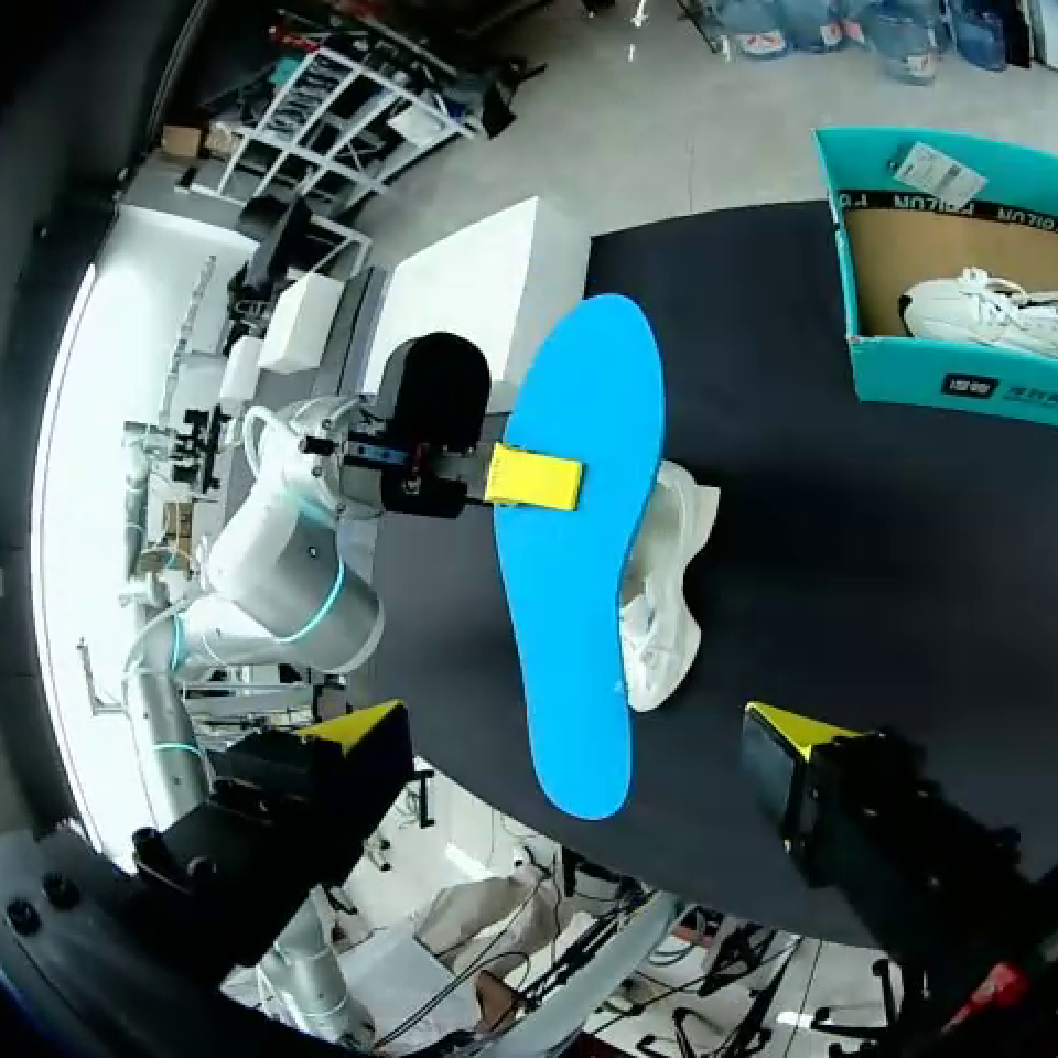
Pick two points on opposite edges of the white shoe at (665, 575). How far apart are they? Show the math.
Actual size ≈ 27.3 cm
Opposite edges: (648, 708), (679, 467)
Apparent size = √((679 - 648)² + (708 - 467)²) = 243 px
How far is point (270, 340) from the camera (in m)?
1.281
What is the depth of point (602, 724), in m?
0.199
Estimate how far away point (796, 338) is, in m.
0.472
